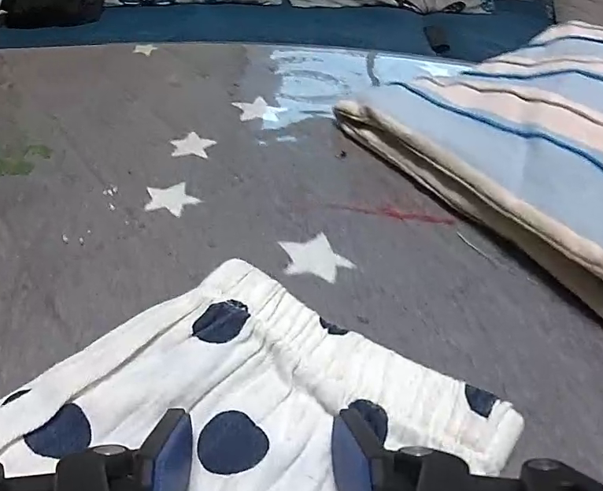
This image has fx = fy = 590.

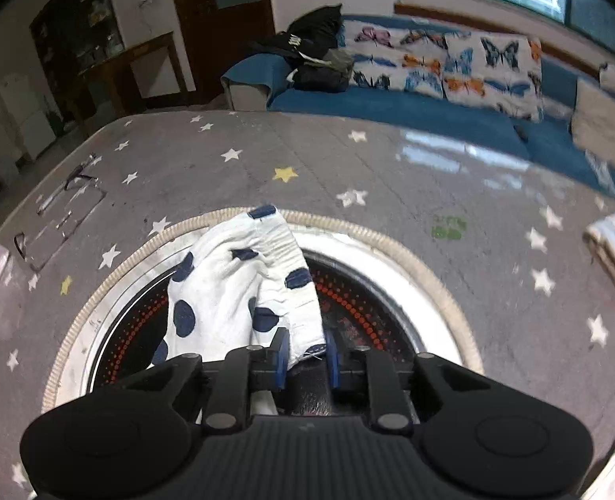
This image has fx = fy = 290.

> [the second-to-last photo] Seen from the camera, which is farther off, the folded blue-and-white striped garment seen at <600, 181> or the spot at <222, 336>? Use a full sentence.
Of the folded blue-and-white striped garment seen at <600, 181> and the spot at <222, 336>, the one sitting further away is the folded blue-and-white striped garment seen at <600, 181>.
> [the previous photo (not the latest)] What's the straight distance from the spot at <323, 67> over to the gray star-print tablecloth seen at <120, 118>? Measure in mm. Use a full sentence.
The spot at <323, 67> and the gray star-print tablecloth seen at <120, 118> are 140 mm apart.
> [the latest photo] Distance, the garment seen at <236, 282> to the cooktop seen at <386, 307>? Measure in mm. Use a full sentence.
The cooktop seen at <386, 307> lies at a distance from the garment seen at <236, 282> of about 100 mm.
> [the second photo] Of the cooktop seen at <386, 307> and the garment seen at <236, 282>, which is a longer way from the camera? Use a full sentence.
Depth comparison of the cooktop seen at <386, 307> and the garment seen at <236, 282>: the farther is the cooktop.
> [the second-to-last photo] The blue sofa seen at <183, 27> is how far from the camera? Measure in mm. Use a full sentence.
Relative to the camera, the blue sofa seen at <183, 27> sits at a depth of 1307 mm.
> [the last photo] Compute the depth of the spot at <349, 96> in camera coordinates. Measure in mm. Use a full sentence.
Relative to the camera, the spot at <349, 96> sits at a depth of 1200 mm.
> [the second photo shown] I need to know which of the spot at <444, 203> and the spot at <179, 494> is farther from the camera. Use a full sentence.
Between the spot at <444, 203> and the spot at <179, 494>, the one lying at greater depth is the spot at <444, 203>.
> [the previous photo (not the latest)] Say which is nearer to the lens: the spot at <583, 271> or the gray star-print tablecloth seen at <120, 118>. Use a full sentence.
Depth-wise, of the spot at <583, 271> and the gray star-print tablecloth seen at <120, 118>, the nearer is the spot at <583, 271>.
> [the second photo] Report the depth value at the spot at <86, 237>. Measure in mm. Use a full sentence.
The distance between the lens and the spot at <86, 237> is 265 mm.
